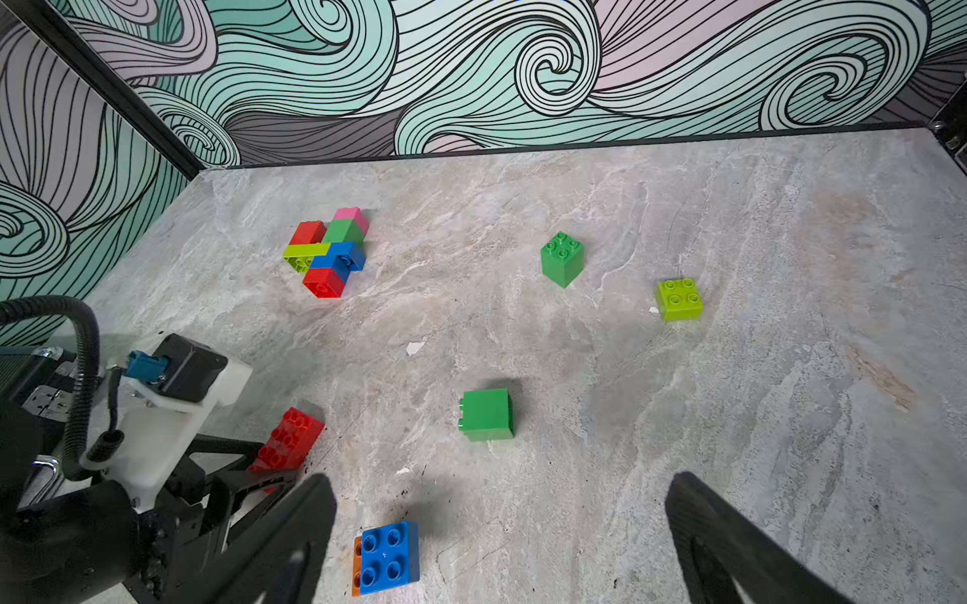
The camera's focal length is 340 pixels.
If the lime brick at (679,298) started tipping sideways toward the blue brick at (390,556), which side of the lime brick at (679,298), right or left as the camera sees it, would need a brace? left
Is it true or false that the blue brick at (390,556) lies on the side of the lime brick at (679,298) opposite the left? false
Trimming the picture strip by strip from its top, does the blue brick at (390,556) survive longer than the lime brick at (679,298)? yes
